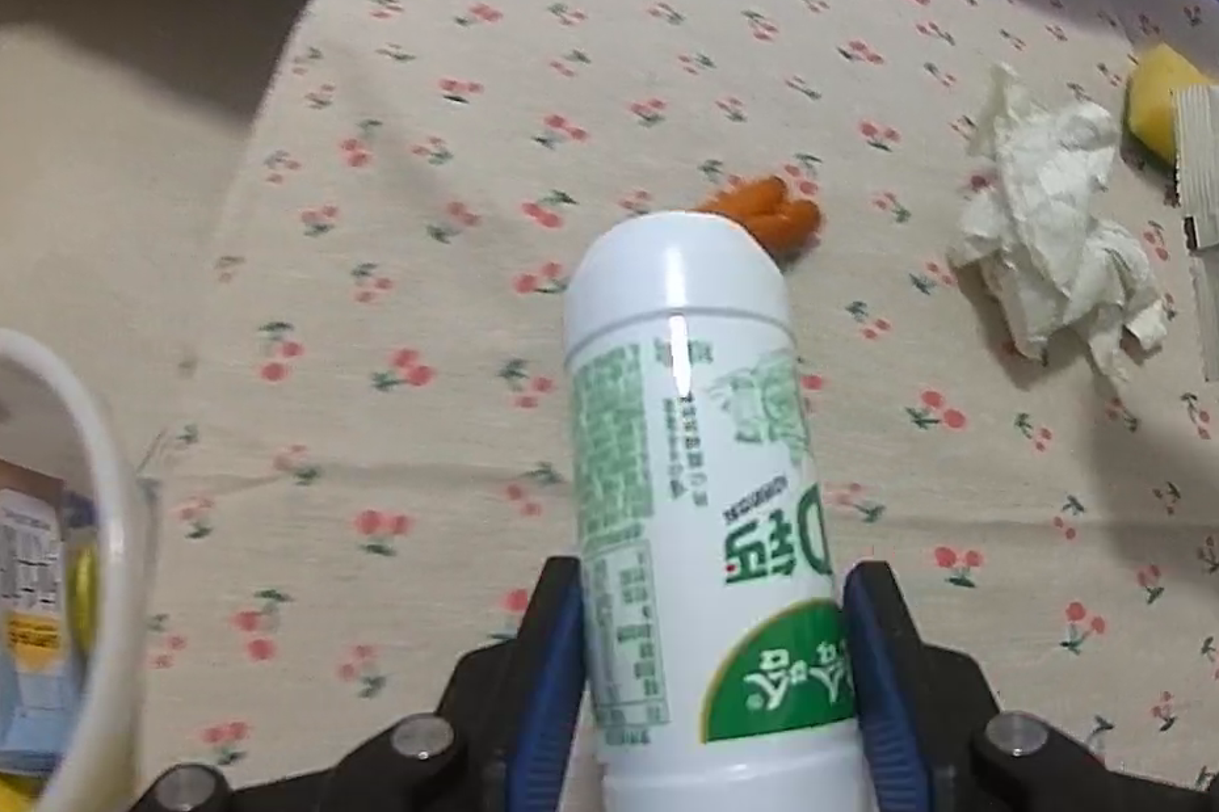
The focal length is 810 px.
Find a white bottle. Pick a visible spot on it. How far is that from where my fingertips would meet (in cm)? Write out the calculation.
Where the fingertips would meet: at (715, 594), depth ≈ 13.1 cm
White bottle: at (715, 621), depth ≈ 9.6 cm
Forward = object depth - fingertip depth = 9.6 - 13.1 = -3.5 cm
Right of the fingertips ≈ 0.0 cm
Down from the fingertips ≈ -0.6 cm
Straight-line distance = sqrt(forward^2 + right^2 + down^2) = sqrt((-3.5)^2 + 0.0^2 + (-0.6)^2) = 3.6 cm
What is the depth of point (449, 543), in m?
0.186
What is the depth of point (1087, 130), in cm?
22.7
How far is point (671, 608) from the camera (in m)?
0.097
